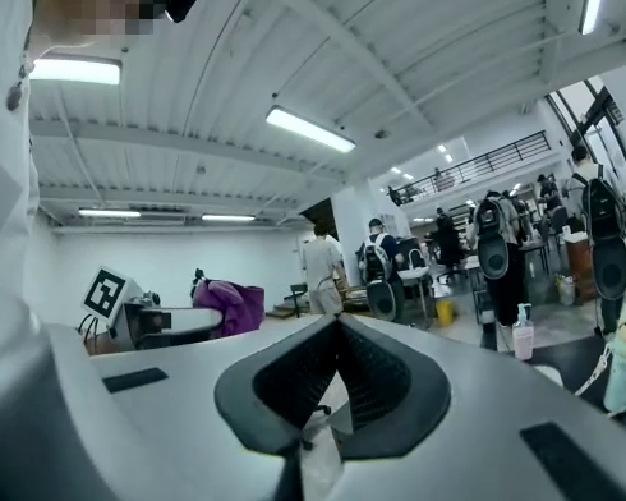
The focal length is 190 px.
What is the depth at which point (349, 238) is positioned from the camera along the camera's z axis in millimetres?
3883

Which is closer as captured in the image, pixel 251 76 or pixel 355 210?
pixel 251 76

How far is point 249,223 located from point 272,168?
8.487 ft

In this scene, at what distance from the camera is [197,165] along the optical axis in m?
2.566

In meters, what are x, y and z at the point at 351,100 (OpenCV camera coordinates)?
(0.400, -1.658, 1.728)

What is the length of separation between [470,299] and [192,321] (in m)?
3.223

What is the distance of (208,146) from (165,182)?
1.407 metres

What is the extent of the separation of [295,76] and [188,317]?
2019 mm

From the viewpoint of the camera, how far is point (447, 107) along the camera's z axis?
182.2 centimetres

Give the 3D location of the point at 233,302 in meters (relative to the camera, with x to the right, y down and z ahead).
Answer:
(-0.095, 0.063, 0.227)

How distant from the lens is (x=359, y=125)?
220.1 cm

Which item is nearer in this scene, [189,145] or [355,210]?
[189,145]

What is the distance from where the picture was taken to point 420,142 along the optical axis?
2.362 metres

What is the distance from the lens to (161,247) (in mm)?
4035

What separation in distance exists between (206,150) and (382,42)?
224.5cm

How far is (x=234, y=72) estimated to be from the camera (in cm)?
121.3

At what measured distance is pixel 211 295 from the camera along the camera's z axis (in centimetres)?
22.6

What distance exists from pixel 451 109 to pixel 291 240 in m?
4.894

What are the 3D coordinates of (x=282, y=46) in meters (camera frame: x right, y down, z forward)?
(-0.297, -1.585, 1.041)

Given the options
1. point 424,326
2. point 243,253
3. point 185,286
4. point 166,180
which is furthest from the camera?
point 243,253

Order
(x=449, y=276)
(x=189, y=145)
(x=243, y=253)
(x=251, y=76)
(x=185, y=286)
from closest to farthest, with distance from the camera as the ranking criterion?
(x=251, y=76), (x=189, y=145), (x=449, y=276), (x=185, y=286), (x=243, y=253)

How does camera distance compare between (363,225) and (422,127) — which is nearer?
(422,127)

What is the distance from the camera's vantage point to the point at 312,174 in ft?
10.307
